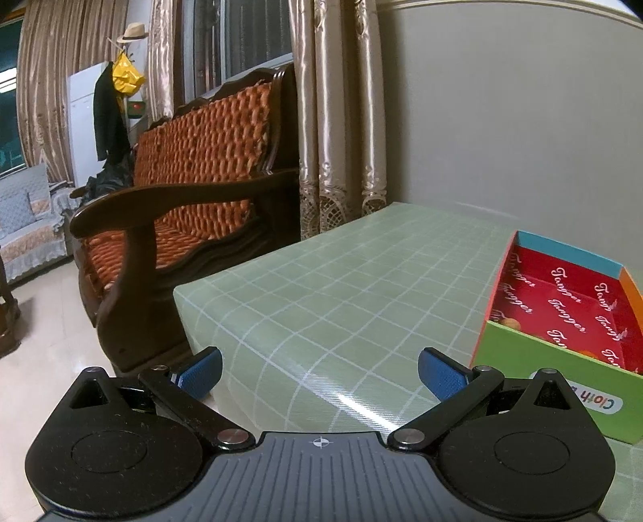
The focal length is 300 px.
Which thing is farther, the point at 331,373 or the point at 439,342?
the point at 439,342

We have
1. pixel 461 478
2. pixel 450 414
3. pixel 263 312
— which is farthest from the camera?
pixel 263 312

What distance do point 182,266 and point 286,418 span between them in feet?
1.786

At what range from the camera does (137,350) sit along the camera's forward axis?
1.849 feet

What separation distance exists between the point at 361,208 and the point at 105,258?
0.733m

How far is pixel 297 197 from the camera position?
79.3 centimetres

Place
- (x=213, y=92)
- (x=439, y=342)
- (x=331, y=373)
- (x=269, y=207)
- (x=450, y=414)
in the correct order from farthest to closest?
(x=213, y=92) → (x=269, y=207) → (x=439, y=342) → (x=331, y=373) → (x=450, y=414)

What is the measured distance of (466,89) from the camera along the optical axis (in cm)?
50.6

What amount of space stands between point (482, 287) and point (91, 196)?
6.526 feet

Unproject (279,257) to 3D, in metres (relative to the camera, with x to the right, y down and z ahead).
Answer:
(-0.053, -0.026, 0.394)

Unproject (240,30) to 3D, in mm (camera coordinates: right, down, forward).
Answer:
(-387, -1204, 1061)

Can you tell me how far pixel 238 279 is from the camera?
1.121 ft

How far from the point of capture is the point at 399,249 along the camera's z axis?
412 millimetres

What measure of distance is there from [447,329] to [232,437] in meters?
0.229

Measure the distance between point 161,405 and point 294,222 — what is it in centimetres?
76.3

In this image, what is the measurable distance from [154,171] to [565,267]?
1.710 m

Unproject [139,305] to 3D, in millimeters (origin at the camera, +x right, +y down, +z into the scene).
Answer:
(-380, 60, 550)

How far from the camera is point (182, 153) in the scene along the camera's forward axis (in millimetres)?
1106

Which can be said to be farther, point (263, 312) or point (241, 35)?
point (241, 35)

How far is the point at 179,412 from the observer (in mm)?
68

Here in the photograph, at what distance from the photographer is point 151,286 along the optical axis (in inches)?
22.29

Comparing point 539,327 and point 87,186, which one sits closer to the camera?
point 539,327

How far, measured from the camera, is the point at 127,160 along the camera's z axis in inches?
64.58
